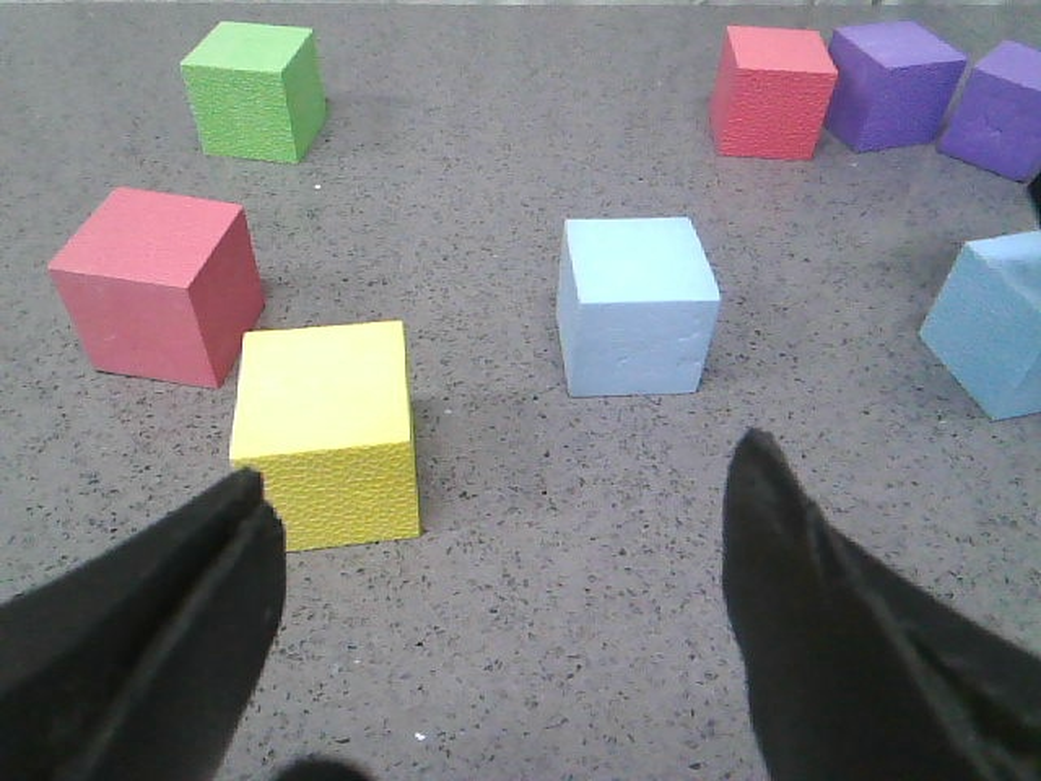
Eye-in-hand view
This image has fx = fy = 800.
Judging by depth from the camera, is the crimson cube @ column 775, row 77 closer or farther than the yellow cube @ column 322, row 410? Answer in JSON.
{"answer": "farther"}

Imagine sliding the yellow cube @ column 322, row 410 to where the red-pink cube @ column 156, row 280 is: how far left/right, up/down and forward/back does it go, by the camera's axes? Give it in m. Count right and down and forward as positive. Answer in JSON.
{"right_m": -0.078, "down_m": -0.050, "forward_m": 0.045}

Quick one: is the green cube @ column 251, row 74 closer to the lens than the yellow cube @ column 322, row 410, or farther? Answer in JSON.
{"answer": "farther"}

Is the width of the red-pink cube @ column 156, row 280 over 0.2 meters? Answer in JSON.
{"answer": false}

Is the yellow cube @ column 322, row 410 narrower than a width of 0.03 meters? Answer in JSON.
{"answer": false}

